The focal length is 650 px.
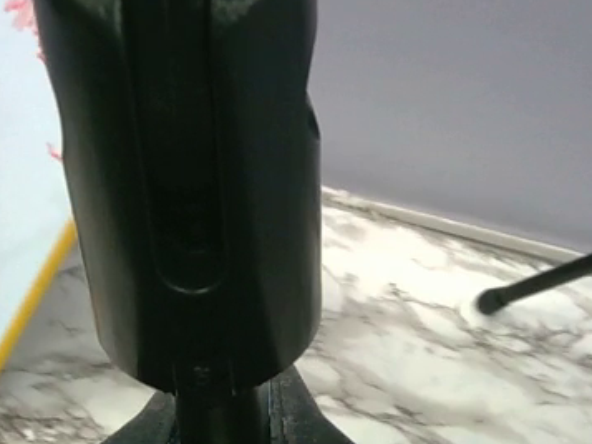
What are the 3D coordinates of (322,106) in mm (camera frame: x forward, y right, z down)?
(590, 23, -100)

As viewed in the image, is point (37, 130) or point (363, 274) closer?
point (37, 130)

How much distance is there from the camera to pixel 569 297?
1.745 feet

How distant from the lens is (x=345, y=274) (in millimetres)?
526

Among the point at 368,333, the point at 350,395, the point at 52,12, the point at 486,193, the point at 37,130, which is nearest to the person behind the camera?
the point at 52,12

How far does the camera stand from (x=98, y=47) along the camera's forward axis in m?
0.07

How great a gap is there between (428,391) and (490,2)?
0.939ft

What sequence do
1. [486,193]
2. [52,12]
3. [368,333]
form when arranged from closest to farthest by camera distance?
1. [52,12]
2. [368,333]
3. [486,193]

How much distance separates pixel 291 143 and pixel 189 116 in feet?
0.04

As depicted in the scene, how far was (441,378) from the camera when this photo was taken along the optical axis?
0.45m

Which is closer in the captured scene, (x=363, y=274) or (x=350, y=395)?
(x=350, y=395)

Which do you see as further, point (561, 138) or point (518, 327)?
point (561, 138)

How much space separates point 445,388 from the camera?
1.449 feet

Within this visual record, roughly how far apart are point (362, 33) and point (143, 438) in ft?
1.60

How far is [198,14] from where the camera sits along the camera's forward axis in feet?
0.22

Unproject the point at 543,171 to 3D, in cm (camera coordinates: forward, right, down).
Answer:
(56.2, 20.7, -4.1)

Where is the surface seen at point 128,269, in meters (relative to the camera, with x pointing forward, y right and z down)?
(0.081, -0.021, 0.006)

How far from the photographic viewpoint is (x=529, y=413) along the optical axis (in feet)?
1.42

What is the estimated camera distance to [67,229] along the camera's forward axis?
338 millimetres

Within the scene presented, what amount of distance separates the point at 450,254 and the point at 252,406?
1.596ft

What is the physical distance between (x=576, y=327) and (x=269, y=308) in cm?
48.0

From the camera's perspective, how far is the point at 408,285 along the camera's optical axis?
1.715 feet
